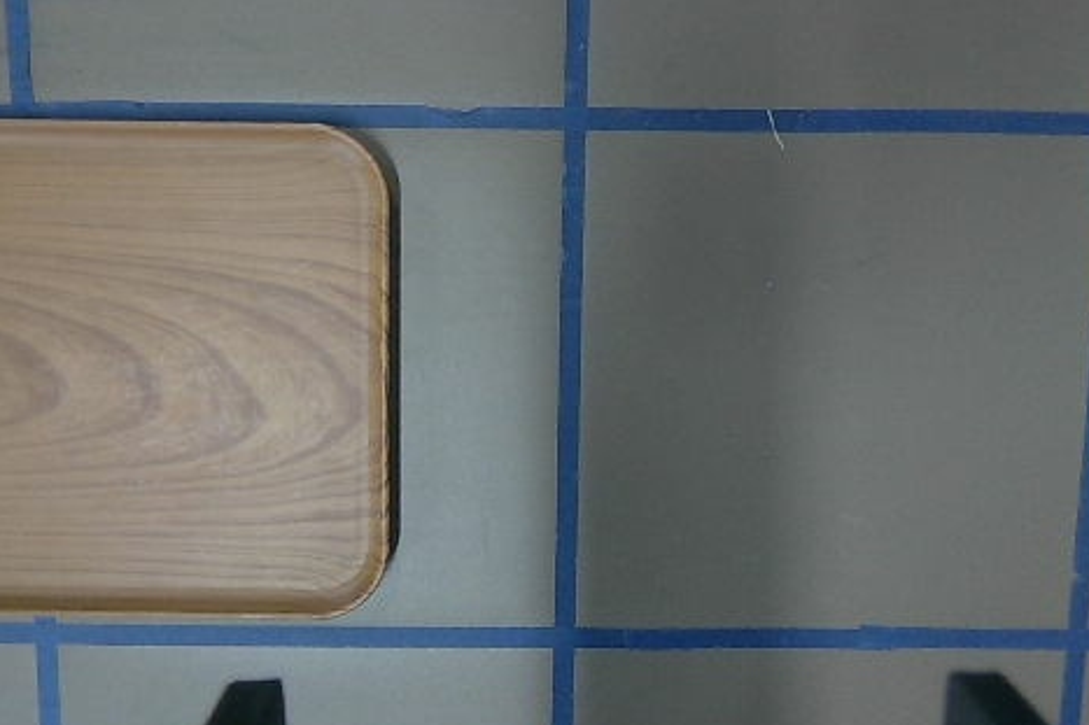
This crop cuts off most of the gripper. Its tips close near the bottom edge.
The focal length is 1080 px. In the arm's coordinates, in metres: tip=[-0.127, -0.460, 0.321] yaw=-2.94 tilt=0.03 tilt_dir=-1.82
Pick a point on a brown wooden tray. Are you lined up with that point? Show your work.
Brown wooden tray: at (80, 353)
Going straight down, the gripper lands at: (546, 382)
Gap right in the image ≈ -0.210 m
Gap up in the image ≈ 0.018 m
Image right, in the arm's axes = (cos(yaw), sin(yaw)) = (cos(-2.94), sin(-2.94)) = (-0.980, -0.200)
Image up, in the arm's axes = (-sin(yaw), cos(yaw)) = (0.200, -0.980)
Move = gap right * image right + gap up * image up = -0.210 * (-0.980, -0.200) + 0.018 * (0.200, -0.980) = (0.209, 0.024) m
Target = tip + move = (-0.127, -0.460) + (0.209, 0.024) = (0.082, -0.436) m
Distance to move = sqrt(0.209^2 + 0.024^2) = 0.210 m
Lined up (within 0.02 m)? 0.210 >= 0.02, so no
